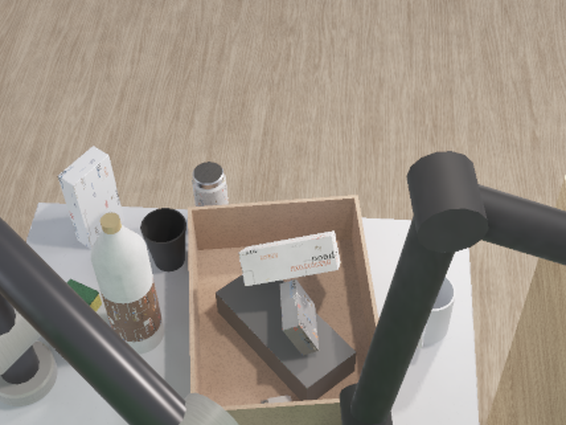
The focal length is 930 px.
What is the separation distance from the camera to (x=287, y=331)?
144.4 cm

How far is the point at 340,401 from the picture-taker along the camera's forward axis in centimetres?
132.9

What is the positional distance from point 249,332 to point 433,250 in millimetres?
630

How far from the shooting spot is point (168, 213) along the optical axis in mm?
1665

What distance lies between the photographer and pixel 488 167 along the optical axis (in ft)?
9.480

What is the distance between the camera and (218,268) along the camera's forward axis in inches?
66.60

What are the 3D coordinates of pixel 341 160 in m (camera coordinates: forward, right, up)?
(2.921, 0.184, 0.161)

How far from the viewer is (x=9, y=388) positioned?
1.504 metres

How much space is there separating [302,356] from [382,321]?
408 mm

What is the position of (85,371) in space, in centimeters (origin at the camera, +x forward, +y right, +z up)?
(108.5, -23.3, -18.8)

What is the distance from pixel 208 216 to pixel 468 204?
796mm

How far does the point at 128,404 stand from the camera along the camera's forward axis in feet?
3.516

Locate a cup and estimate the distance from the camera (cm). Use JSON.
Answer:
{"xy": [165, 231], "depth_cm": 169.5}

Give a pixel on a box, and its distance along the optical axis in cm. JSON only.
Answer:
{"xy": [275, 347], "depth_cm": 151.1}

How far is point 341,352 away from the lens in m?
1.503
